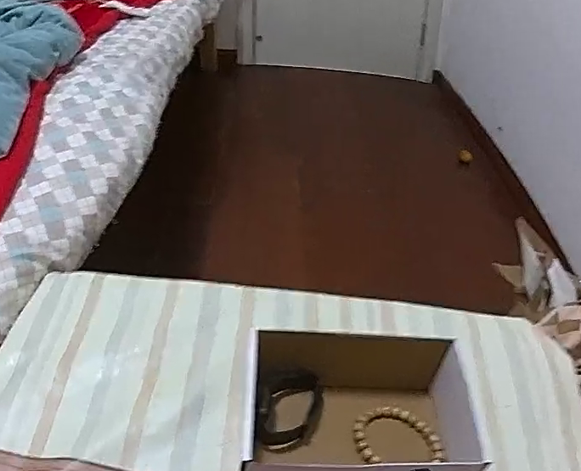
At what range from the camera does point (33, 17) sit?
0.89 metres

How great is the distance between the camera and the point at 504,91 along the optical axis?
1718 mm

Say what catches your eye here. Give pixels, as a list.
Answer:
- black band (287, 412)
- wooden bead bracelet (397, 437)

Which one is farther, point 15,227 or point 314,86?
point 314,86

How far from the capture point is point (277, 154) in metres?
1.68

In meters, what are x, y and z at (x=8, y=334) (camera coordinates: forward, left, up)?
(0.447, 0.274, -0.093)

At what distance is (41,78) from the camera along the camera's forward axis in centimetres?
80.8

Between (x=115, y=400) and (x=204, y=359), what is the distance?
0.09 m

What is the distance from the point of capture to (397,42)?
7.613 ft

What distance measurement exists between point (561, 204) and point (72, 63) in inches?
50.62

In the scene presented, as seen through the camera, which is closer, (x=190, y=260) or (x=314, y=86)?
(x=190, y=260)

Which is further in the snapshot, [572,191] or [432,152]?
[432,152]

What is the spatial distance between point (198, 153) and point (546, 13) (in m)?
1.21

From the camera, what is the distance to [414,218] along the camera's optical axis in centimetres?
148.2

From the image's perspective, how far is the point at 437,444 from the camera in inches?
15.93

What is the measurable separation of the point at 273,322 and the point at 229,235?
0.83m

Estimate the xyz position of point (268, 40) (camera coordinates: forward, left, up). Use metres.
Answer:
(2.319, 0.066, 0.913)

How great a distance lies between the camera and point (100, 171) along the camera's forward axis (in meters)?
0.70
